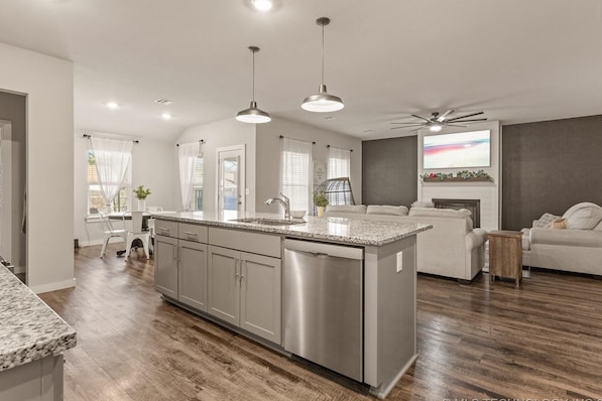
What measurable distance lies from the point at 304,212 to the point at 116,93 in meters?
4.08

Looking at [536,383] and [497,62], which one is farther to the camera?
[497,62]

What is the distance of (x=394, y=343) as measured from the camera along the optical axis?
2.09 meters

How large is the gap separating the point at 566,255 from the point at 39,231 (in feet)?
22.0

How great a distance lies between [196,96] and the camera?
5402mm

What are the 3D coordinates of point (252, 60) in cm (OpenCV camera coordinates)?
(-57, -164, 392)

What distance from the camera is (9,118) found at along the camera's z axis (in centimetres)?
431

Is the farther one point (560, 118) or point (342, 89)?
point (560, 118)

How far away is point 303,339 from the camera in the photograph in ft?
7.34

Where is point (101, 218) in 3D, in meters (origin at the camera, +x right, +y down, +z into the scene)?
(-3.60, 0.32, 6.04)

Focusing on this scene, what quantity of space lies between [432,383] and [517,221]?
21.8 feet

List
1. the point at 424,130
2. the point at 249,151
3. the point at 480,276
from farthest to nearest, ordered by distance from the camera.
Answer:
the point at 424,130 > the point at 249,151 > the point at 480,276

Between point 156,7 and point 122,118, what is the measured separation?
4.70 meters

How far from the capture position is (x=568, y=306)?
11.1 feet

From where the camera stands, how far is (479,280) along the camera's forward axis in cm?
438

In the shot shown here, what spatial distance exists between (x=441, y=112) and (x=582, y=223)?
9.38 ft

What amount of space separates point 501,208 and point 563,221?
2693mm

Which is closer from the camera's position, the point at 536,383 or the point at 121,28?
the point at 536,383

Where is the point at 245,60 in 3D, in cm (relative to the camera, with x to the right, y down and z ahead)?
(-65, -164, 392)

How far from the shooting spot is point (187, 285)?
3191 mm

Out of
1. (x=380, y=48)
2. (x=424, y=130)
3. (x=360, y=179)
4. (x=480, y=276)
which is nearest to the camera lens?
(x=380, y=48)

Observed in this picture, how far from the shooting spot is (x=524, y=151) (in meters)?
7.22

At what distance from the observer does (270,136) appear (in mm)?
6702
